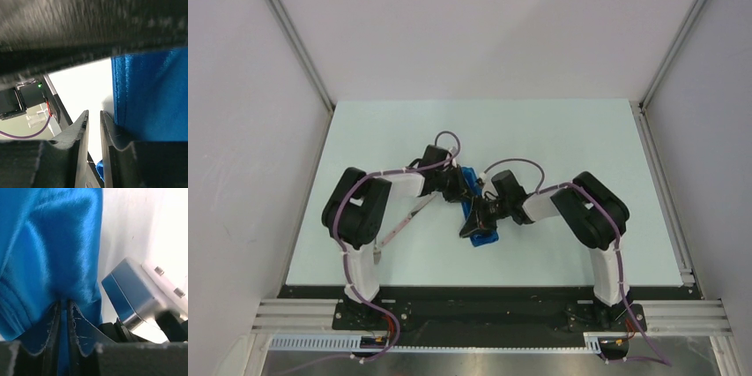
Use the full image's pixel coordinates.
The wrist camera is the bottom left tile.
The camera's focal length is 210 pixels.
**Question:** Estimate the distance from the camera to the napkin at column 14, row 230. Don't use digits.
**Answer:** ten centimetres

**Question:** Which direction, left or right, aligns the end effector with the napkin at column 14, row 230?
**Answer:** left

